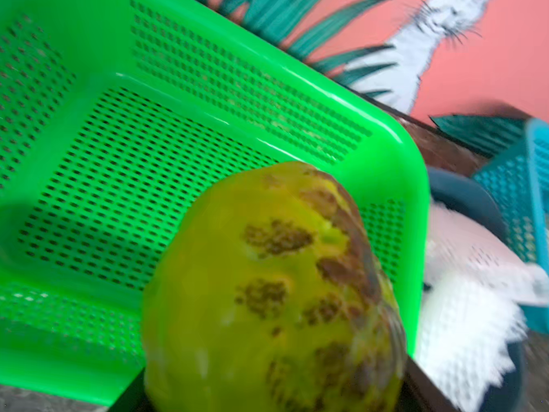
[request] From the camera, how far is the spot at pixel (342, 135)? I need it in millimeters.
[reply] 297 millimeters
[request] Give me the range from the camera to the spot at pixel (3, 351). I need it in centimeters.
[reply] 14.8 centimeters
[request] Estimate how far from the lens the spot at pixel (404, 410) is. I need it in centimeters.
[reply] 6.5 centimeters
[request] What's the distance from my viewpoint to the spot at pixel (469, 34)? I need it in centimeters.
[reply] 32.0 centimeters
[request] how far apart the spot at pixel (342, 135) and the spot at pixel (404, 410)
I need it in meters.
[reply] 0.263 meters
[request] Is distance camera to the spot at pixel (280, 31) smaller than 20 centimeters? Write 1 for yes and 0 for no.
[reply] 0
